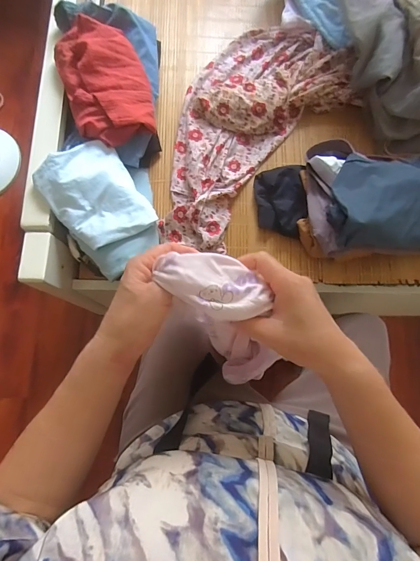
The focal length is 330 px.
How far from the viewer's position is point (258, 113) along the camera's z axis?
732 millimetres

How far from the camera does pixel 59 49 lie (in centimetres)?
67.8

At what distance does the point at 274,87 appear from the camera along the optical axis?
733 mm

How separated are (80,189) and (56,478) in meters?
0.48

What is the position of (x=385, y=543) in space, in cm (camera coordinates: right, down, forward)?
(12.5, 18.6, 23.7)

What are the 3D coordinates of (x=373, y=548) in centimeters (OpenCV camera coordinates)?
(11.6, 19.0, 23.6)

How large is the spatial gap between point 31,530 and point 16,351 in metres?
0.93

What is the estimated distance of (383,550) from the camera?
0.764 feet

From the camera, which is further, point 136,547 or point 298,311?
point 298,311

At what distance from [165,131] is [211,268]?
1.841 feet

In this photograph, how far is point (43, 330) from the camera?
108.8 cm

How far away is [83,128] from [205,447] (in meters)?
0.61

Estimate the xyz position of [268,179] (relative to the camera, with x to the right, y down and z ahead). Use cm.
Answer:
(12.4, -21.4, 70.4)

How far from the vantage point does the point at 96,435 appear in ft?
1.13

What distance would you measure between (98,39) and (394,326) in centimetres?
113.6

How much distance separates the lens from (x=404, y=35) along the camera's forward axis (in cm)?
66.7

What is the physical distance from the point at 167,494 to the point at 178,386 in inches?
9.84

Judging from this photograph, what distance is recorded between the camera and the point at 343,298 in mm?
937

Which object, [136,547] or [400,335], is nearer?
[136,547]

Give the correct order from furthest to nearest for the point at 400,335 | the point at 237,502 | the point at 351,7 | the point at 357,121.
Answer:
the point at 400,335
the point at 357,121
the point at 351,7
the point at 237,502

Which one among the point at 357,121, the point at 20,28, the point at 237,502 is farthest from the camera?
the point at 20,28

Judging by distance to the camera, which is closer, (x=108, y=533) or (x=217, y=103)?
(x=108, y=533)

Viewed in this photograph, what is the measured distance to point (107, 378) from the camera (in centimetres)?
33.2
